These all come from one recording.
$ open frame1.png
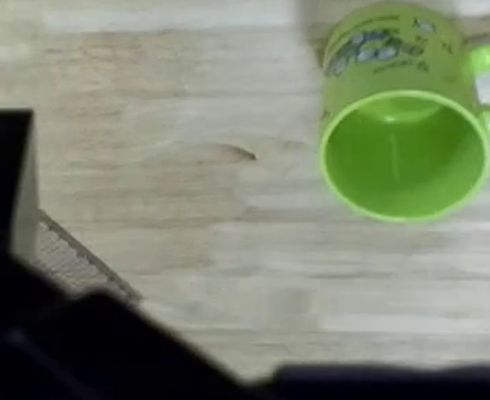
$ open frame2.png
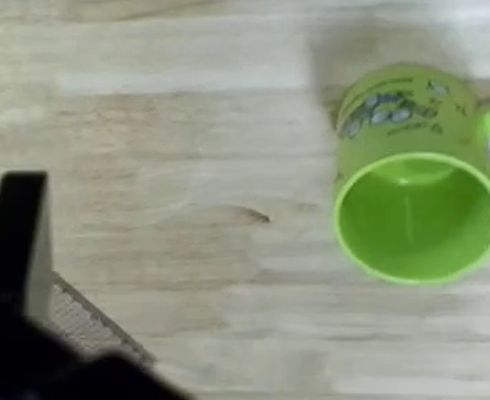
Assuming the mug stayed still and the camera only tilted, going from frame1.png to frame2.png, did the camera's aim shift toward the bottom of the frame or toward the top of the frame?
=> Toward the top of the frame.
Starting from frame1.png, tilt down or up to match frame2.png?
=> Up.
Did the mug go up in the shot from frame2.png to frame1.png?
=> Yes.
